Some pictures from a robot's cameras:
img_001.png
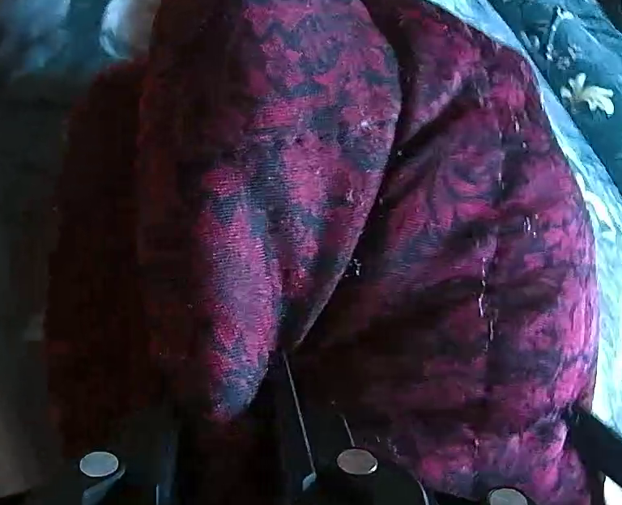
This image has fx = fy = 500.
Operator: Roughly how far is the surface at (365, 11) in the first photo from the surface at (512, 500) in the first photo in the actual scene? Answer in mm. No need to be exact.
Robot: Approx. 133 millimeters
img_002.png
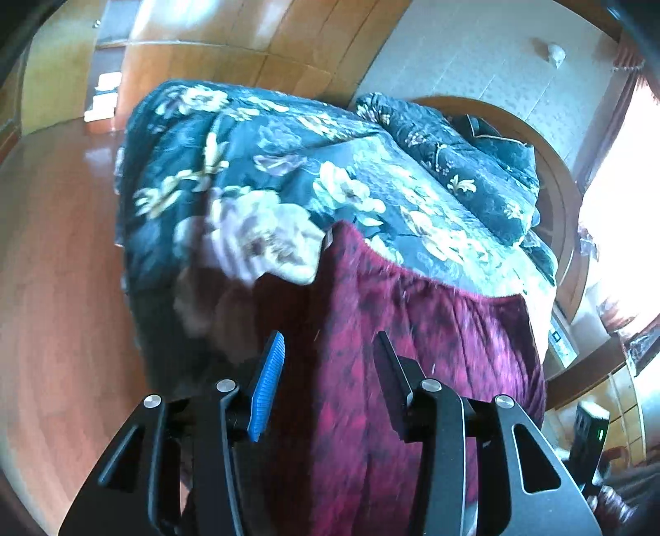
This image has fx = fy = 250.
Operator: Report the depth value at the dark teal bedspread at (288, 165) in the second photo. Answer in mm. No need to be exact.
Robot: Approx. 447 millimeters
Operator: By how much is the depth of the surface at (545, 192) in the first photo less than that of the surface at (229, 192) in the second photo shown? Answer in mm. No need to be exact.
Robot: 182 millimeters
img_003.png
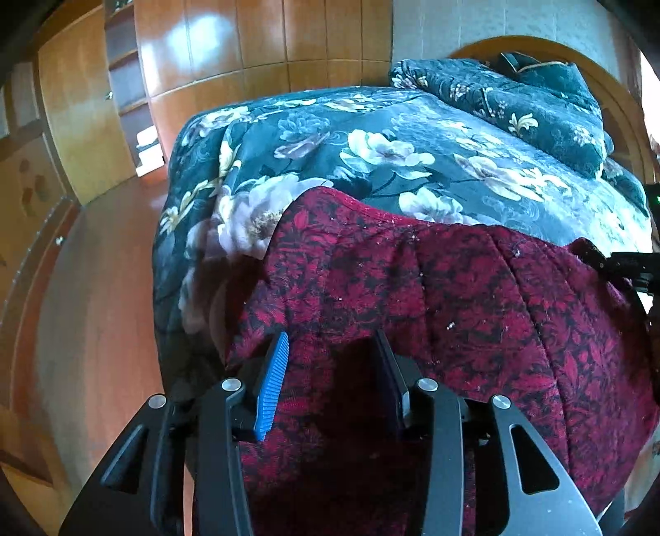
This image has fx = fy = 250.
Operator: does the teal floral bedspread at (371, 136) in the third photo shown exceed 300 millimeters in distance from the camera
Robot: Yep
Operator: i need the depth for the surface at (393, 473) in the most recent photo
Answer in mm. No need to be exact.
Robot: Approx. 77 millimeters
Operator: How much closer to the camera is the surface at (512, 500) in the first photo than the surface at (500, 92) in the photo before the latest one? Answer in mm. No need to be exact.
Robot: 1111 millimeters
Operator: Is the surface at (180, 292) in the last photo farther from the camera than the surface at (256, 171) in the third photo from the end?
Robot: Yep
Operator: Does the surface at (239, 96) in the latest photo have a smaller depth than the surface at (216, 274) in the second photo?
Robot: Nope
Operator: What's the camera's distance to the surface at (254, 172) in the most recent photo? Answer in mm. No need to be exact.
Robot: Approx. 354 millimeters
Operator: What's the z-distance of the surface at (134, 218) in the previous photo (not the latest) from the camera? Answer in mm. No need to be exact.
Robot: Approx. 253 millimeters
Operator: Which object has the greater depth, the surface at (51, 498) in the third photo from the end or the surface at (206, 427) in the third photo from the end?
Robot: The surface at (206, 427) in the third photo from the end
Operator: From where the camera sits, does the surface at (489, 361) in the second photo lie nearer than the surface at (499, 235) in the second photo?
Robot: Yep
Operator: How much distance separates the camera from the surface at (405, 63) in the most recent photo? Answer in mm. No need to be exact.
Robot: Approx. 941 millimeters
